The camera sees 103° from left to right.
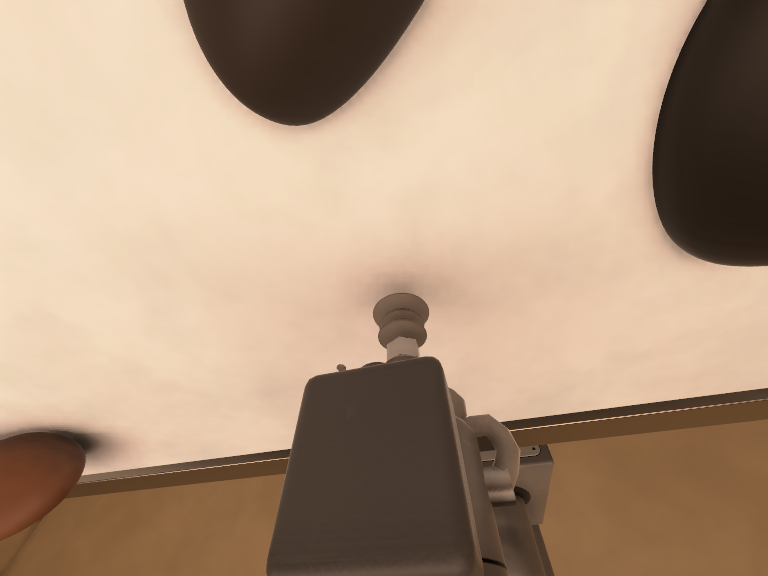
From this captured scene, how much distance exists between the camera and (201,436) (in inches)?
10.10

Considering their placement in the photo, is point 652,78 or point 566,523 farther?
point 566,523

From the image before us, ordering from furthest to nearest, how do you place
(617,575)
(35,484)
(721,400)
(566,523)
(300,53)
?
(566,523) > (617,575) > (721,400) > (35,484) > (300,53)

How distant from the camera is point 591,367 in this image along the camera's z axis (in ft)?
0.638

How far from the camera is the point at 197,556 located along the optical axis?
200.3cm

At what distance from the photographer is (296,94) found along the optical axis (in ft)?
0.276

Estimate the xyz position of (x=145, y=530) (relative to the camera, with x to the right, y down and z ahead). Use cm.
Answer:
(-174.2, 177.1, 222.2)

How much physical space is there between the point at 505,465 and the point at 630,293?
0.418 ft

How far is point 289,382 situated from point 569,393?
7.67 inches

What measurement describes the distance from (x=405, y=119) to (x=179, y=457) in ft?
1.131

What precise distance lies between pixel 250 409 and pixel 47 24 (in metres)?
0.218

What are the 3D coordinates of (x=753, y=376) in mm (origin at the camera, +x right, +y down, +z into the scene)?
(245, 59, 201)

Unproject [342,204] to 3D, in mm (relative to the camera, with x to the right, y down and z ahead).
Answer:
(-17, -34, 123)

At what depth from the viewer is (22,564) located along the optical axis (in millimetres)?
2283

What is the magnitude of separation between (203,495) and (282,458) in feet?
8.966

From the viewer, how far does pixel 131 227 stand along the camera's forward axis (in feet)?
0.424

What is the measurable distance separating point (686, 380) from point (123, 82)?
0.331 m

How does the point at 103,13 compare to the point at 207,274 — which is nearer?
the point at 103,13

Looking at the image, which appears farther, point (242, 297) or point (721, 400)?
point (721, 400)

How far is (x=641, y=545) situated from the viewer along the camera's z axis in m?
1.504

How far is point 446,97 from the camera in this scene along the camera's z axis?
99 millimetres

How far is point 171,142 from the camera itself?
0.108m

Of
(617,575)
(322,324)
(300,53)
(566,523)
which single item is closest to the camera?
(300,53)
